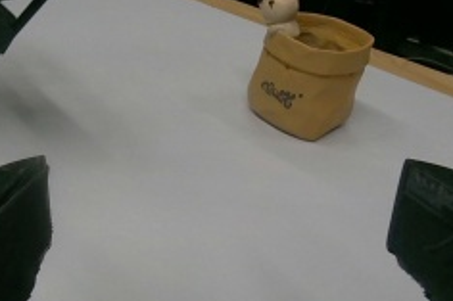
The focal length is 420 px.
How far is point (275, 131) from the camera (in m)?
0.341
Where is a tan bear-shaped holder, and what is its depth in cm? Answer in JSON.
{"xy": [311, 62], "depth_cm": 29.2}
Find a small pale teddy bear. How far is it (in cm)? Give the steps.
Position in the image: (279, 2)
Edge pixels: (262, 11), (296, 11)
Size in pixels = 296 - 262 = 34 px
Physical size ~ 2.5 cm
Distance = focal length * physical size / size in pixels = 420 * 2.5 / 34 = 30.9 cm
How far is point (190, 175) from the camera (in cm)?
29.5
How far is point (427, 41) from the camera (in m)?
2.010
